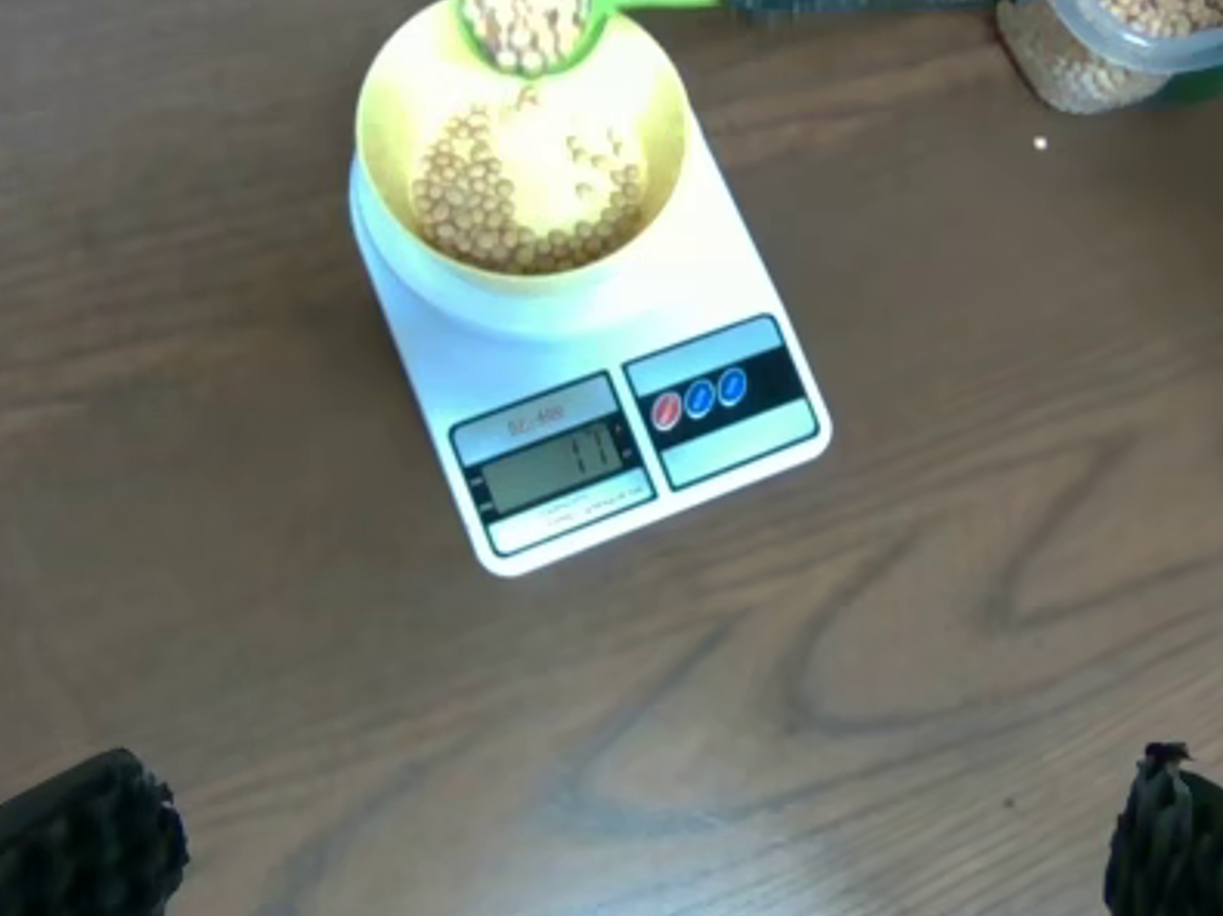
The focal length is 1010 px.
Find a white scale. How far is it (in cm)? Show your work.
Location: (623, 419)
Edge pixels: (410, 379), (753, 245)
Size in the image = sqrt((753 - 410)**2 + (379 - 245)**2) = 368 px
Physical size ~ 15.1 cm
Depth = focal length * physical size / size in the image = 1010 * 15.1 / 368 = 41.4 cm
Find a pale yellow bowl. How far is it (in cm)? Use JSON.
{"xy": [431, 82], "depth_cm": 37.9}
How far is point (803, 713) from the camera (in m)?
0.395
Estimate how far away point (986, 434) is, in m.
0.433
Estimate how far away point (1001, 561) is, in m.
0.419
